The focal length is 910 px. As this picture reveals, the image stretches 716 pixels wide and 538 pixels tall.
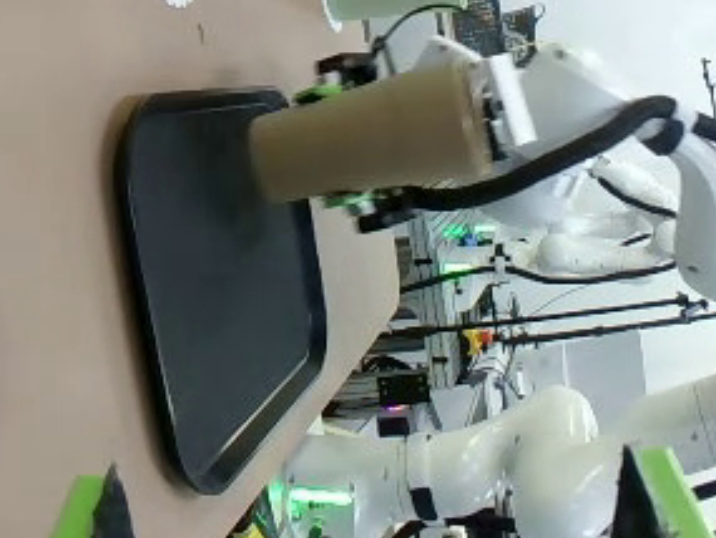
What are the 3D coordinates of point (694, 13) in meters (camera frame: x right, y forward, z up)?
(1.376, 3.437, 1.022)

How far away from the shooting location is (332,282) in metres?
0.950

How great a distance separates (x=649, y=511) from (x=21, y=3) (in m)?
0.417

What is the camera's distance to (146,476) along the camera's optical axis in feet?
1.729

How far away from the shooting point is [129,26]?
0.558 metres

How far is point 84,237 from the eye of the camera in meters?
0.485

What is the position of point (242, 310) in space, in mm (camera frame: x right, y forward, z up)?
(-88, 695, -32)

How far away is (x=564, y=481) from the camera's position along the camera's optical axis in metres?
0.979

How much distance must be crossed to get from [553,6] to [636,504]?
11.769 ft

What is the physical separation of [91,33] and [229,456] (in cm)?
30.1

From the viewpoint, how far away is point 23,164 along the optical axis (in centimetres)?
43.4

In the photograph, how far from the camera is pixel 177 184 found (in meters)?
0.595

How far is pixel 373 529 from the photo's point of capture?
1100mm

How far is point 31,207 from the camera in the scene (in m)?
0.438

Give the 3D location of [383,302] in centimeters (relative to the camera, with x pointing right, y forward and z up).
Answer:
(3.2, 117.6, -4.4)
